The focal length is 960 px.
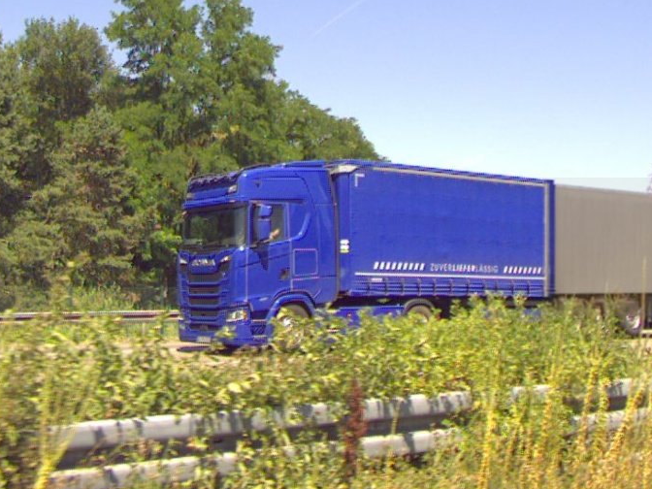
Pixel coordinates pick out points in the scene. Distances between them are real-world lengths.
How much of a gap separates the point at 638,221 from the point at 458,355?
24.7 meters

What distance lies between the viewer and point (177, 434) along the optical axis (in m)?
4.11

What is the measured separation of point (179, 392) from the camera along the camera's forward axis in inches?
171

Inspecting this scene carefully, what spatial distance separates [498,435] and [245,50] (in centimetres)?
7074

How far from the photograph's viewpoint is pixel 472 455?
4825mm

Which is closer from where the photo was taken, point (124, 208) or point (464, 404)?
point (464, 404)

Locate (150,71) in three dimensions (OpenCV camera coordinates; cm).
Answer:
(-1421, -1354, 7643)

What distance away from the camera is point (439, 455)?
5.19 meters

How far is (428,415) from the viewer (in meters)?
5.45

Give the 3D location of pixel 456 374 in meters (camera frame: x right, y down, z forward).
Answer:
(0.68, 0.69, 5.49)

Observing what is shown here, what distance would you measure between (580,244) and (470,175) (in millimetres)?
4500

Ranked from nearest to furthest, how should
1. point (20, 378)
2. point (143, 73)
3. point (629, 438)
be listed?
point (20, 378) → point (629, 438) → point (143, 73)

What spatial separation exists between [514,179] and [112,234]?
41.8 metres

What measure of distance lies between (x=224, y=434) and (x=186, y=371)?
0.33 metres

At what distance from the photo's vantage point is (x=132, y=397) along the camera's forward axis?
413 cm

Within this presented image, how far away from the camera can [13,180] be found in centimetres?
5219

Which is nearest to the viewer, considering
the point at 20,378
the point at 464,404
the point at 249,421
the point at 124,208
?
the point at 20,378

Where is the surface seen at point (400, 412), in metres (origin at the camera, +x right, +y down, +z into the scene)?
(0.37, 0.87, 5.33)

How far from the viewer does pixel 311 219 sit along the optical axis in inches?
810

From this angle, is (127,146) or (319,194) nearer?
(319,194)

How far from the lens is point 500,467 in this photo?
16.9 ft

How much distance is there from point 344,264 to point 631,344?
14.8 m

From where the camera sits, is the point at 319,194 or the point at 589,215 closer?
the point at 319,194
